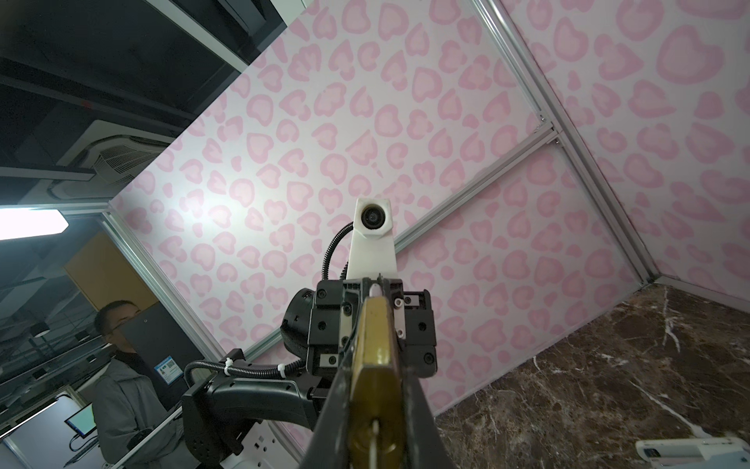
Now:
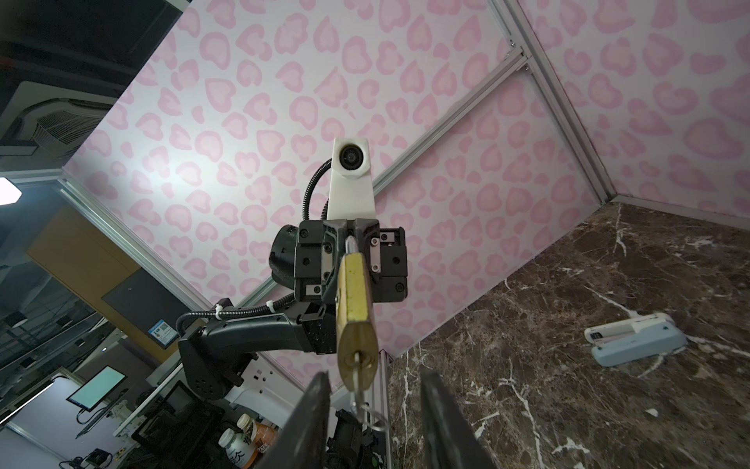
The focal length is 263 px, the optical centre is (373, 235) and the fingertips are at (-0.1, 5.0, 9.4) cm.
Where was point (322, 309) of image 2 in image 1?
[335, 381]
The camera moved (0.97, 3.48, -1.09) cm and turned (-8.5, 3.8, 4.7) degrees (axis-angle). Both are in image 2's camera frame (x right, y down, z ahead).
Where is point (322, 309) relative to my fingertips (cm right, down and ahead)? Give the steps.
In image 1: (335, 381)
Lens distortion: small, but non-square pixels can throw off triangulation
Depth by eye: about 33.9 cm
Right of the camera: about -6.6 cm
Down from the camera: about 9.0 cm
From the fingertips = (right, down, depth) - fingertips = (-6.6, 9.0, 33.9) - (-0.1, 5.0, 9.4) = (-6.5, 4.0, 24.5) cm
Is that point where the fingertips would close? no
